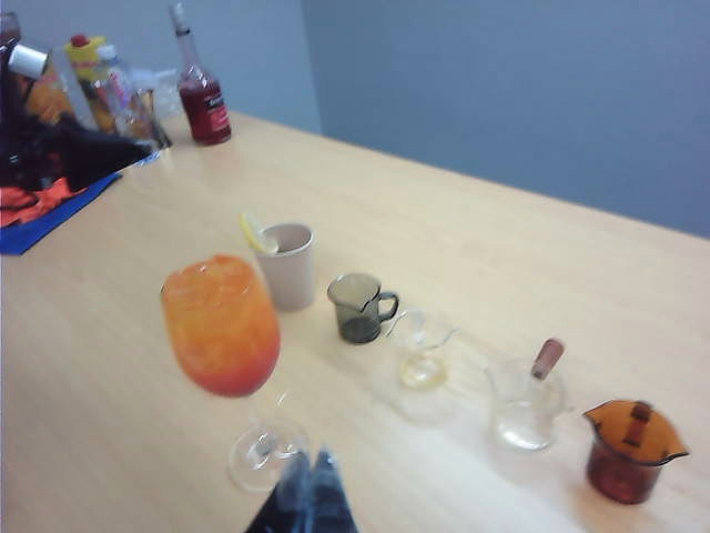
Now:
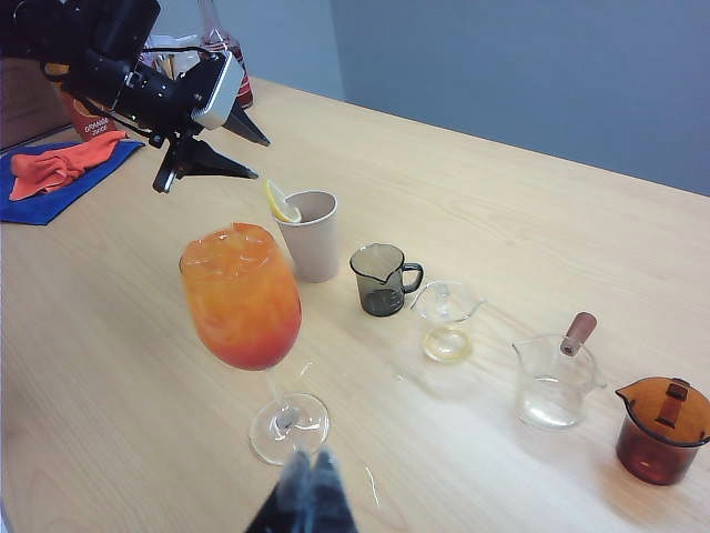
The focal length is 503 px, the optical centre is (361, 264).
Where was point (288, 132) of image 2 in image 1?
[267, 165]
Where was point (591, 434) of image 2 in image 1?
[562, 456]
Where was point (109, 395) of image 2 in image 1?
[84, 427]
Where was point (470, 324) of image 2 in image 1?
[445, 351]
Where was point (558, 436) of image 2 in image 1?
[531, 459]
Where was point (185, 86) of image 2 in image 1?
moved
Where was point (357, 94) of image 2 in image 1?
[334, 128]
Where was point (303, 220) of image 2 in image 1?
[280, 251]
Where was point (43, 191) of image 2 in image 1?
[19, 221]
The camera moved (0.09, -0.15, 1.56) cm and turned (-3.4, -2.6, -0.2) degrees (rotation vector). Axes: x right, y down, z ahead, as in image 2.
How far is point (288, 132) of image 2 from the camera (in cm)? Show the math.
Same point in image 1: (267, 165)
Lens distortion: small
Corrected for the turn = (267, 165) rotated by (3.4, 2.6, 0.2) degrees = (290, 134)
Parallax in x = 290 - 288 = 2 px, too small to triangulate
Estimated depth ~ 99.8 cm
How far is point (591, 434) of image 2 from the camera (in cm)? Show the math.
Same point in image 1: (562, 456)
Lens distortion: small
Corrected for the turn = (562, 456) rotated by (3.4, 2.6, 0.2) degrees = (584, 427)
Parallax in x = 584 - 591 = -7 px, too small to triangulate
Estimated depth ~ 42.2 cm
